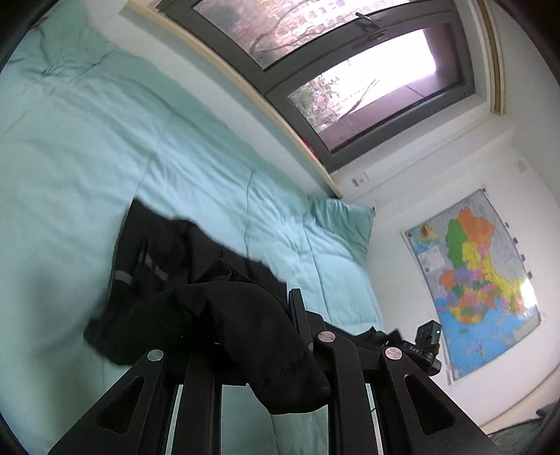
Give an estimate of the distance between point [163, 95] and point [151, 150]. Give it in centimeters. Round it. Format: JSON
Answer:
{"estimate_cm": 26}
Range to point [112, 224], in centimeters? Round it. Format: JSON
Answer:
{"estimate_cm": 33}
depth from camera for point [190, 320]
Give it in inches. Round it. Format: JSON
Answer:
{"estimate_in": 3}
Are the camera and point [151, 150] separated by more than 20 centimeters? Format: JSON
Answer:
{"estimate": true}
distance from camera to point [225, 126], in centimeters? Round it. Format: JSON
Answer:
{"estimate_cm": 75}
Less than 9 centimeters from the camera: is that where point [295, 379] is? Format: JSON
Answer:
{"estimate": true}
